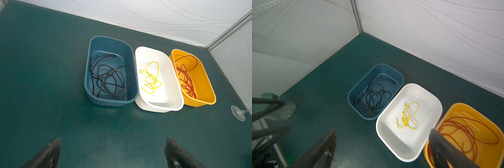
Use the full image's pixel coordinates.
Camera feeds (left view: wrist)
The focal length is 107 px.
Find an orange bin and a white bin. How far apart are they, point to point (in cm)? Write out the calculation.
Orange bin: pixel (200, 103), depth ≈ 38.3 cm
White bin: pixel (159, 108), depth ≈ 31.3 cm
Gap in the image plane ≈ 18.0 cm
Depth gap = 38.3 − 31.3 = 7.0 cm
Total distance = √(gap in the image plane² + depth gap²) = √(18.0² + 7.0²) = 19.3 cm
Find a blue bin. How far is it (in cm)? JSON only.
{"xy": [110, 102], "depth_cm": 29.0}
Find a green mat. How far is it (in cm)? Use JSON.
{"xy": [28, 75], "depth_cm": 32.3}
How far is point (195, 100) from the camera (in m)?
0.373
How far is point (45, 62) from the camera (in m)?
0.358
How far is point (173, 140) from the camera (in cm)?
8.8
